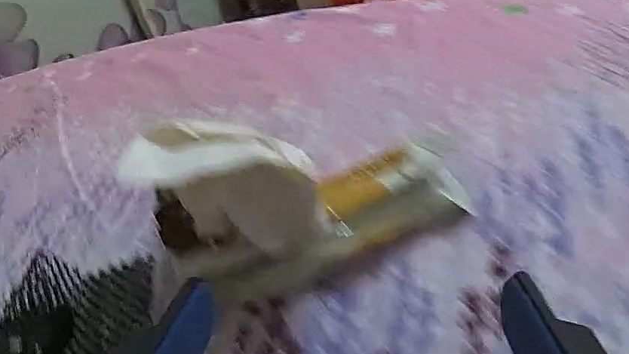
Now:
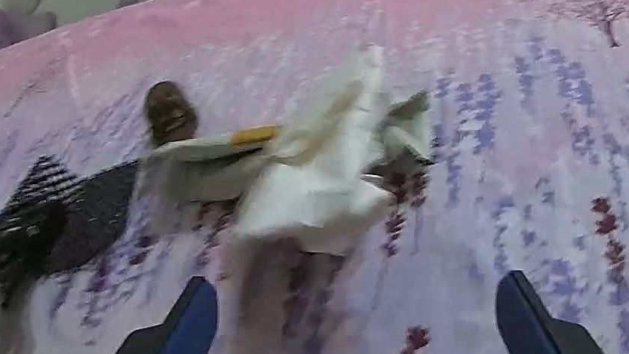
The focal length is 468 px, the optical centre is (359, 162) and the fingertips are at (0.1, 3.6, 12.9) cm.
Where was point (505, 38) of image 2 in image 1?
[560, 113]
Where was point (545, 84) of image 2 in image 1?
[611, 172]
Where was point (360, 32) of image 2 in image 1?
[395, 100]
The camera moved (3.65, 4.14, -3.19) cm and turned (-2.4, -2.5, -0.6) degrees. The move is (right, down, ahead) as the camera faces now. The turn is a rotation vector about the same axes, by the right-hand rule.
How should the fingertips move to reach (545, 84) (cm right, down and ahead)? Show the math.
Same point in image 1: (611, 172)
Lens distortion: too large to triangulate
Depth ≈ 24.5 cm
Right of the camera ≈ 10.4 cm
Down from the camera ≈ -4.4 cm
Offset = (right, down, depth) - fingertips = (10.4, -4.4, 24.5) - (0.1, 3.6, 12.9) = (10.3, -8.0, 11.6) cm
Is that point where the fingertips would close? no
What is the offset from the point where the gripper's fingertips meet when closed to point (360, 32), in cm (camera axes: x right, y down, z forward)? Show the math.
Same point in image 1: (395, 100)
Lens distortion: small
Without the rotation = (395, 100) rotated by (2.4, 2.5, 0.6) degrees = (417, 80)
Disparity in x = 417 - 360 = 57 px
Pixels from centre = 417 - 359 = 58 px
Depth = (focal length * move right - pixels from centre * move ahead) / disparity = (468 * 3.65 - 58 * (-3.19)) / 57 = (1708.2 - (-185.02)) / 57 = 1893.22 / 57 = 33.2 cm
Right of the camera ≈ 0.0 cm
Down from the camera ≈ -9.4 cm
Offset = (right, down, depth) - fingertips = (0.0, -9.4, 33.2) - (0.1, 3.6, 12.9) = (-0.1, -13.0, 20.3) cm
Is that point where the fingertips would close? no
